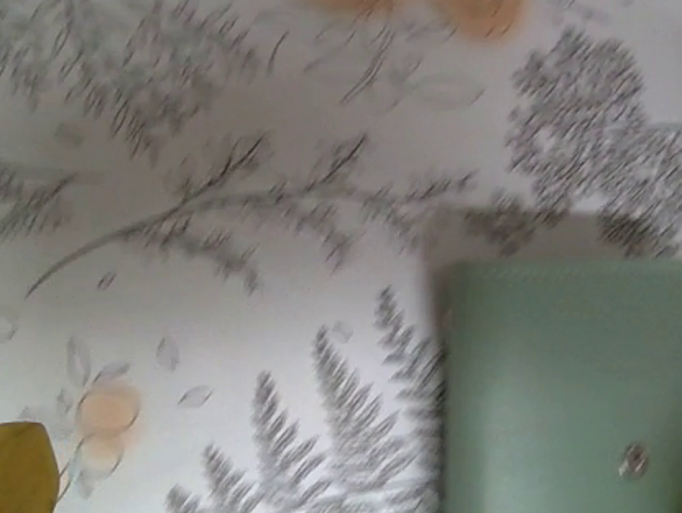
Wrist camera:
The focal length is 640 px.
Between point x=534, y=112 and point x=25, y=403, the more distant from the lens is point x=534, y=112.
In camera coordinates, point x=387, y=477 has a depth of 170 millimeters.
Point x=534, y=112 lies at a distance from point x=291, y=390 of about 103 millimeters.
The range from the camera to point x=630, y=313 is 166 millimeters.
